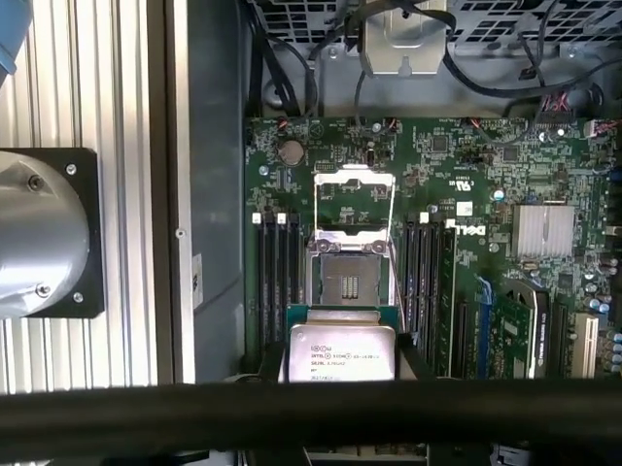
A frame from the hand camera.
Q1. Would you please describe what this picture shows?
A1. A view from above into an open computer case shows a green motherboard with an empty-looking socket, slots and cables, while a processor is held in front of it and a ridged metal surface lies to the left.

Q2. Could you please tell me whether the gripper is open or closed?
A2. The gripper is closed on the item it is holding.

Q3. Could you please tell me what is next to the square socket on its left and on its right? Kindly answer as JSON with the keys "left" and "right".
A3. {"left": "a row of dark memory slots", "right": "a row of dark memory slots"}

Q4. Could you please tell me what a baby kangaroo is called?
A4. A baby kangaroo is called a joey.

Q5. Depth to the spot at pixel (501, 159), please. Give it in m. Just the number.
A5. 0.317

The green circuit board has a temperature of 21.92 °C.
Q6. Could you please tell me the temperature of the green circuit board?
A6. The green circuit board has a temperature of 21.92 °C.

